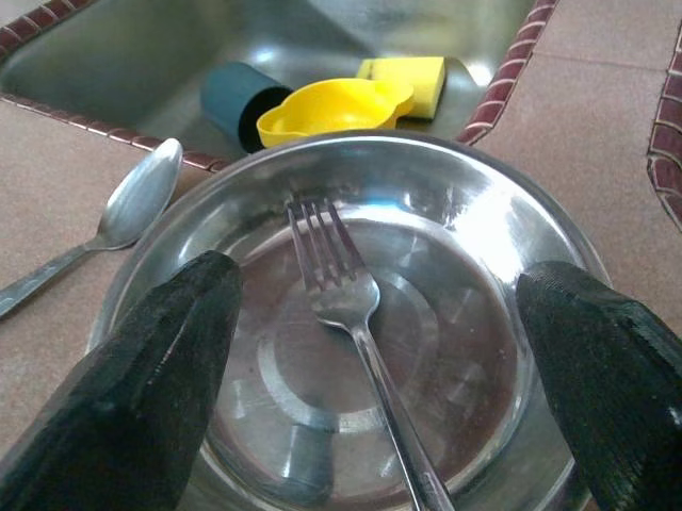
From where this photo was taken, how far away is pixel [422, 441], in inches? A rough figure will do. Just the number.
5

Please give distance of the steel bowl at pixel [469, 246] from the fork at pixel [352, 318]. (in inches) A rough figure will do. Just the number.
2

Determine whether the fork at pixel [352, 318] is located at a distance greater than 8.5 inches from the camera. True or false?
False

